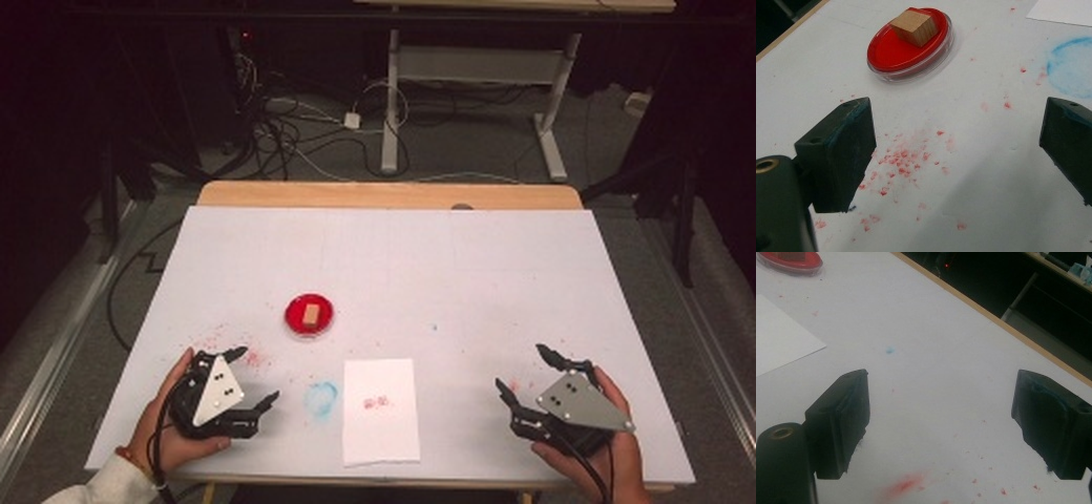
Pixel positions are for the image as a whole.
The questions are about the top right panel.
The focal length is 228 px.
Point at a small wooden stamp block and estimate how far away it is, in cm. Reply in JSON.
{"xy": [913, 26], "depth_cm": 17.0}
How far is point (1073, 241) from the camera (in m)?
0.09
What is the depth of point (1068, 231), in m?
0.10
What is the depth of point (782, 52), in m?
0.31
